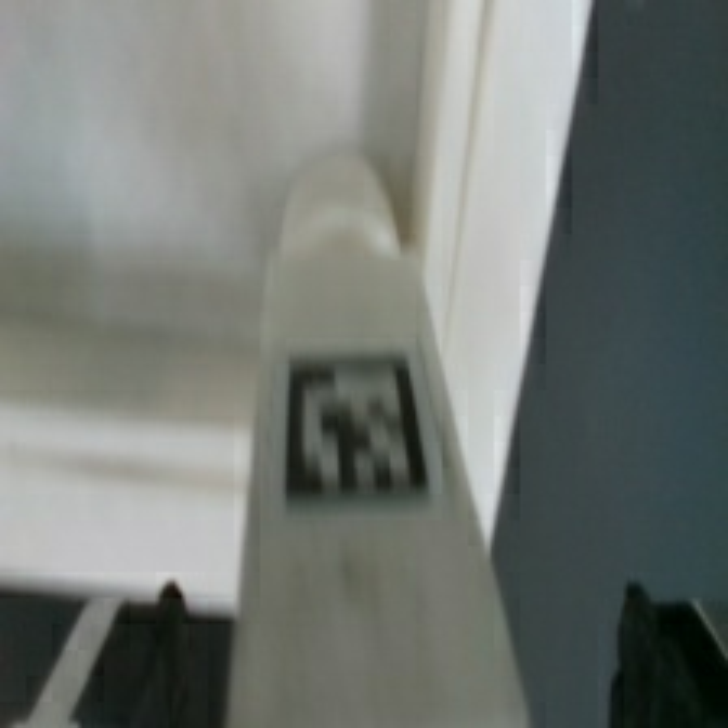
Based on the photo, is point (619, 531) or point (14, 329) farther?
point (619, 531)

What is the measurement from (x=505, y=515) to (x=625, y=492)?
42 mm

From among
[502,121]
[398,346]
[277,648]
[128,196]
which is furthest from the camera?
[128,196]

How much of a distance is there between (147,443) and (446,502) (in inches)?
3.41

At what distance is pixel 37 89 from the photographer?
0.129m

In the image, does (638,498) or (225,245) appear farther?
(638,498)

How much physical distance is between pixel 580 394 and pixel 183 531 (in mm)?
123

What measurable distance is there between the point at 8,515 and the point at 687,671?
146 millimetres

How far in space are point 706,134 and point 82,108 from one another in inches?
6.76

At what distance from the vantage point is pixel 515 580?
0.186 metres

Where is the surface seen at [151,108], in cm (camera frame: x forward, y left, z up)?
(13.3, 5.6, 3.6)

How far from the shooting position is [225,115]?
0.442 feet

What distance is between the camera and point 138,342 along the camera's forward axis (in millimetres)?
148

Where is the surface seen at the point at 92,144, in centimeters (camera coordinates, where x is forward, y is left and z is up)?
(13.4, 7.2, 3.1)

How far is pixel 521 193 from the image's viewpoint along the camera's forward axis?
119mm

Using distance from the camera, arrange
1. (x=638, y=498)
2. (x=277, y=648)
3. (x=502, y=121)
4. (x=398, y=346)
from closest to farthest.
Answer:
(x=277, y=648)
(x=398, y=346)
(x=502, y=121)
(x=638, y=498)

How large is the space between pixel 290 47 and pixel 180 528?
75mm

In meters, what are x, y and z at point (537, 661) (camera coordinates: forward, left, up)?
(0.197, -0.064, -0.065)

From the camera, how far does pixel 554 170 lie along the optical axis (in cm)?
11.8

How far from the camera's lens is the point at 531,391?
16.6cm

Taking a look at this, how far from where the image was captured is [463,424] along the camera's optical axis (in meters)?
0.134

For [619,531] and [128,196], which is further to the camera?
[619,531]

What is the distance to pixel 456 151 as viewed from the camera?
11.5cm
